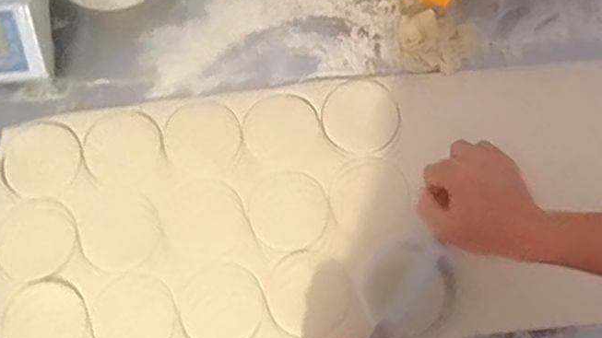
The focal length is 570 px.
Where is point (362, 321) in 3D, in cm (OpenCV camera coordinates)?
(7.4, 17.9, 68.0)

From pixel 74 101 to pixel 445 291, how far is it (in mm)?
538

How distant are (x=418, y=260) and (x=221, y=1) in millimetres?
441

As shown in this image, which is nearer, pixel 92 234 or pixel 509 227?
pixel 509 227

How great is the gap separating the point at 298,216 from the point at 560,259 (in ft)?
1.024

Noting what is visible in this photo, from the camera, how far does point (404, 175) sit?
2.323ft

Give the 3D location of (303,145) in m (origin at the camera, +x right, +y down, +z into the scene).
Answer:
(0.005, -0.031, 0.731)

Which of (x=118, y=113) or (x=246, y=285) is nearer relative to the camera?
(x=246, y=285)

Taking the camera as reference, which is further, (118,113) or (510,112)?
(118,113)

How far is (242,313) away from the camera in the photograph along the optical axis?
69.1 cm

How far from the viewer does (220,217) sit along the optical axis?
72.3 centimetres

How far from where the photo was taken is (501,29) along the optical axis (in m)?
0.777

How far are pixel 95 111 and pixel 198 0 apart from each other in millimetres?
208

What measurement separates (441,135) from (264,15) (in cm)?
29.6

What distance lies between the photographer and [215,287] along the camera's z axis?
70.3 centimetres

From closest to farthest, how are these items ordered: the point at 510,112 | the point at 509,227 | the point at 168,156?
the point at 509,227 → the point at 510,112 → the point at 168,156

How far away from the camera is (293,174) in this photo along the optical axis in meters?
0.725

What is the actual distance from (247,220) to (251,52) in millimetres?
231

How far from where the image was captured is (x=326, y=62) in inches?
30.30

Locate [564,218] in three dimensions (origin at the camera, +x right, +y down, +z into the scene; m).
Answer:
(0.246, 0.046, 0.523)

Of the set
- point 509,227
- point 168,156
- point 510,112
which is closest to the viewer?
point 509,227

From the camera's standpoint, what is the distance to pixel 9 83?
2.539 ft

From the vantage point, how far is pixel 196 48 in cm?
79.1
